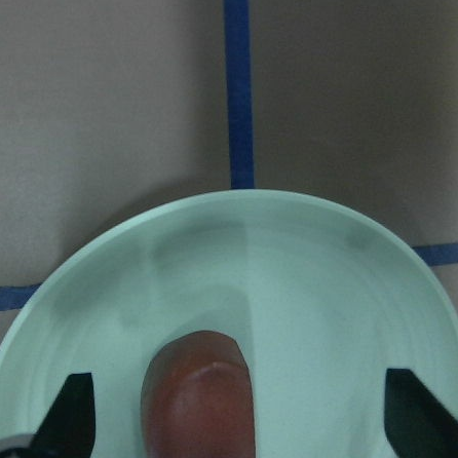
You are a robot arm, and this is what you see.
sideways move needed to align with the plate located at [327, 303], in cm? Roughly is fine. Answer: right 4
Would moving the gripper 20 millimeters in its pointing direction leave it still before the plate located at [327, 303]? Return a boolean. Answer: true
